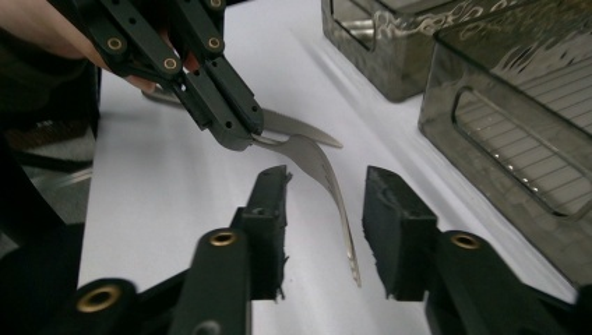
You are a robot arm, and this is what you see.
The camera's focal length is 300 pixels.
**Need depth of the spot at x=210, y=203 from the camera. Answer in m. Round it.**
0.22m.

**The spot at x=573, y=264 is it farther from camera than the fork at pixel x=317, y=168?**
No.

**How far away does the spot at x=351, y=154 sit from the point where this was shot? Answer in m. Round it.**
0.23m.

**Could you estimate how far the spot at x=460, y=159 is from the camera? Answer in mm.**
201mm.

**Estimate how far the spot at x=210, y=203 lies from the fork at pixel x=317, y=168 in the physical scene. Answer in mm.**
84mm.

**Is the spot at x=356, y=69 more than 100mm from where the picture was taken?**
Yes.

